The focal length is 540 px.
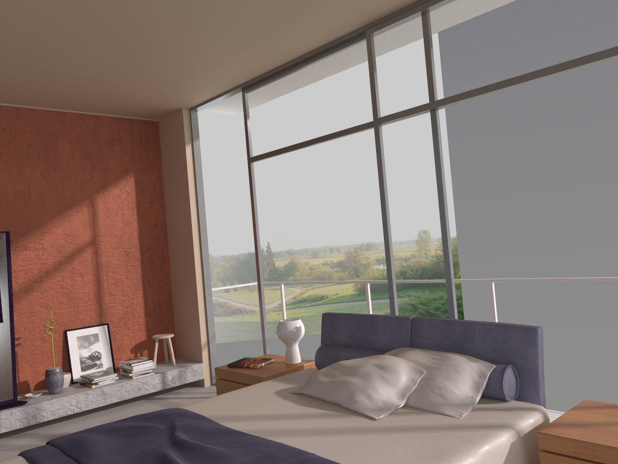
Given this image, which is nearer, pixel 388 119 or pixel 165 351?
pixel 388 119

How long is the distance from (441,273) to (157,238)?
736 inches

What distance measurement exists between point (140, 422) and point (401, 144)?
21.6 m

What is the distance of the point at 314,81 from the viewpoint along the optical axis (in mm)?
5505

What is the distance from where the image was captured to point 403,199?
920 inches

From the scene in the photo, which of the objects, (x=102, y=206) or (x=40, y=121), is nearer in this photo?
(x=40, y=121)

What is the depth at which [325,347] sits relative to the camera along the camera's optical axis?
12.7 ft

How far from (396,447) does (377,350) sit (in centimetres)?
122

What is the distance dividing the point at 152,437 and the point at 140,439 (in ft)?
0.19

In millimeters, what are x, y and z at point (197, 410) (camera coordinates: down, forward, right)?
(1056, 3170, -663)

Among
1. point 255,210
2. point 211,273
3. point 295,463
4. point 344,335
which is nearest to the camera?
point 295,463

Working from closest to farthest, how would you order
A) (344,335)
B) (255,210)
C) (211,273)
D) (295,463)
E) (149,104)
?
(295,463) < (344,335) < (255,210) < (149,104) < (211,273)

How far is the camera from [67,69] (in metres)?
4.57

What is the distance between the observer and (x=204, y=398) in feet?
18.2

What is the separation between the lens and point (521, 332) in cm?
296

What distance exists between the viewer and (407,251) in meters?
23.3

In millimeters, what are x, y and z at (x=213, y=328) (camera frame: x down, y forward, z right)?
(1106, 6112, -1085)

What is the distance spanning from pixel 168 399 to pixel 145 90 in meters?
3.18

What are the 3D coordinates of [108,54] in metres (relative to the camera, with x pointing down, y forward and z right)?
(-1.43, 4.31, -1.61)

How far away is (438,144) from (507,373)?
1683mm

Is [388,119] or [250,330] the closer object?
[388,119]

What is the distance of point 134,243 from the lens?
6.18m

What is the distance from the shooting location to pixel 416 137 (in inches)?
925
